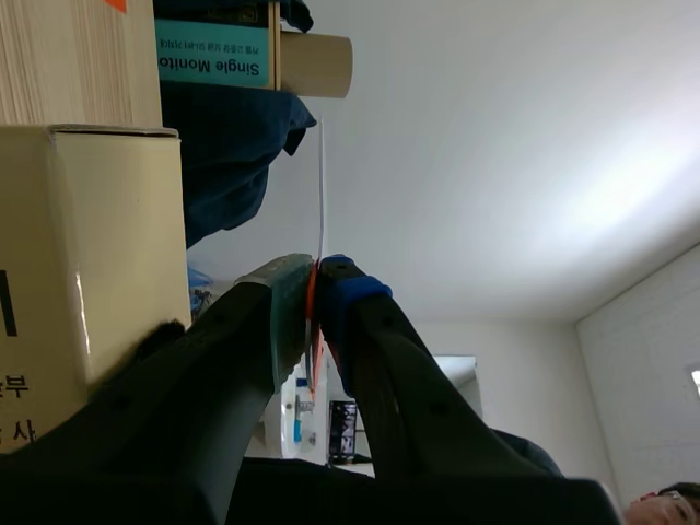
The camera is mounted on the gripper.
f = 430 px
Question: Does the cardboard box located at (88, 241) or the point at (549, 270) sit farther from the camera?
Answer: The point at (549, 270)

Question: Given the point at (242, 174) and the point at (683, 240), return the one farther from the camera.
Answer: The point at (683, 240)

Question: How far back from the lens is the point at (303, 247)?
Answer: 1.9 metres

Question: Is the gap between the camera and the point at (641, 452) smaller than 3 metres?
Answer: Yep

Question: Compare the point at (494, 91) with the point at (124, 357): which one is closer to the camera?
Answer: The point at (124, 357)

